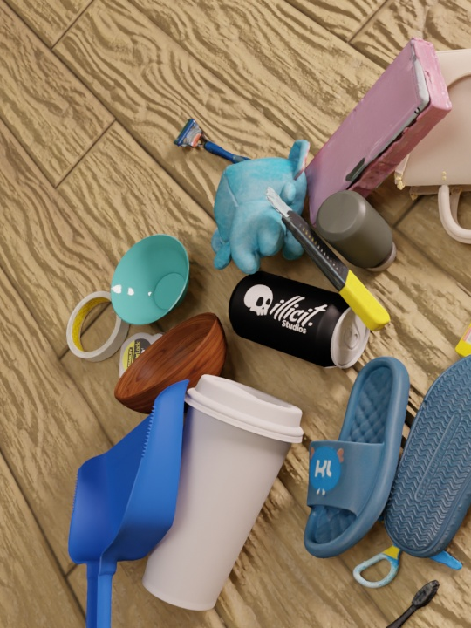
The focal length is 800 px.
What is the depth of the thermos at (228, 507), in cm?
83.9
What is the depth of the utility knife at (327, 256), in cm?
83.3
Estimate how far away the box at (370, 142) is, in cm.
86.9
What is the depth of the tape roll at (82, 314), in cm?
106.4
